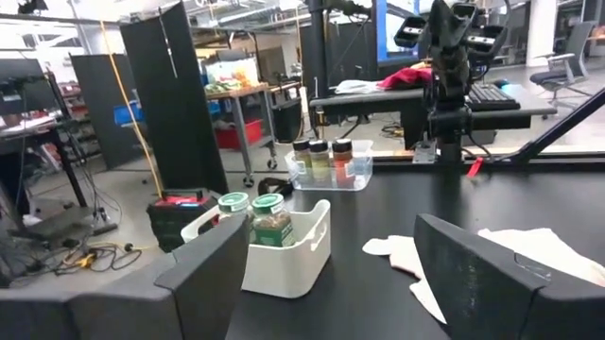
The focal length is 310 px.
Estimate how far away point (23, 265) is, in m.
2.257
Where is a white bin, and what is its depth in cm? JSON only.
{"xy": [282, 268], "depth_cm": 37.0}
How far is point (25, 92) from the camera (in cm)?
245.4
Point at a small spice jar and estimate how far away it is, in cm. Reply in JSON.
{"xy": [343, 144], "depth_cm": 68.2}
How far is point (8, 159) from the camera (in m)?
2.792
